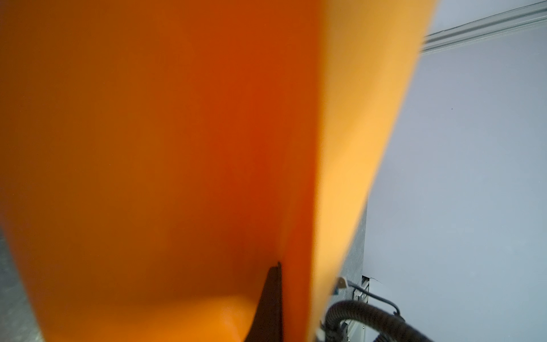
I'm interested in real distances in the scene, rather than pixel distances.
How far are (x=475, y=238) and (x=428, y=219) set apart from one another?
104 millimetres

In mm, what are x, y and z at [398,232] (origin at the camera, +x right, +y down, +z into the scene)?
(389, 190, 612)

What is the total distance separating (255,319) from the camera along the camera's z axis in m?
0.063

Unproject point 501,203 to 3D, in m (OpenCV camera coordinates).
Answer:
(0.559, 0.081, 0.477)

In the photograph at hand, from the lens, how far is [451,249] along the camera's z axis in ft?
1.764

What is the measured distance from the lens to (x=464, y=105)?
0.510 m

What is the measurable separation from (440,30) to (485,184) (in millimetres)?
397

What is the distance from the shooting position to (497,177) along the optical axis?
0.479 m

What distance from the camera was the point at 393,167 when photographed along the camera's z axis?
24.04 inches

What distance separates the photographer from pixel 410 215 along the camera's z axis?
0.589 metres

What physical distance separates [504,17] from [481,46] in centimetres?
5.8

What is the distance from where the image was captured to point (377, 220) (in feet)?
2.118

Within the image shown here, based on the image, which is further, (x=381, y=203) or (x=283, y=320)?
(x=381, y=203)

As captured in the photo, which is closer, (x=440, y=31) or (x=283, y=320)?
(x=283, y=320)

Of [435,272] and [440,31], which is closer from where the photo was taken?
[440,31]

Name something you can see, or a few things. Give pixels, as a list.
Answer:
- blurred orange paper wrap [177, 148]

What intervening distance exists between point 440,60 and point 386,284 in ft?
2.171

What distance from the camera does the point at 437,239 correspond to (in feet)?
1.824
